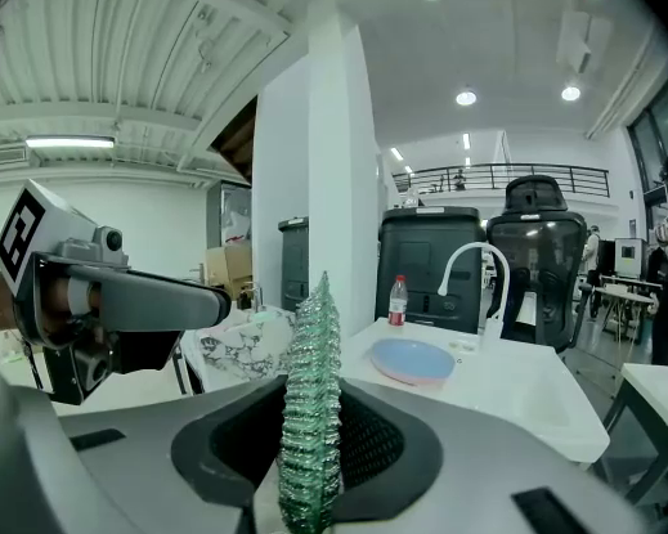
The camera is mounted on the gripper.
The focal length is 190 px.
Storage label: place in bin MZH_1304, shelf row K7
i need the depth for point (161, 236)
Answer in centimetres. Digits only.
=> 270
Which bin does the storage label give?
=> Bin MZH_1304
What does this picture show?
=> A gripper's view of a bright indoor workspace, with a shiny green ridged object between its jaws, a white sink with a curved faucet, and a black office chair behind it.
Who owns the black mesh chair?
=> The photo can't tell us who owns it.
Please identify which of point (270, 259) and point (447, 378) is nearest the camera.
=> point (447, 378)
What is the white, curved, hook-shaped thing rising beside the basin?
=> It is a faucet.
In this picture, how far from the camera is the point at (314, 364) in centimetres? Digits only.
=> 7
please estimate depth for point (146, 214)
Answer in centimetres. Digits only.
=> 246
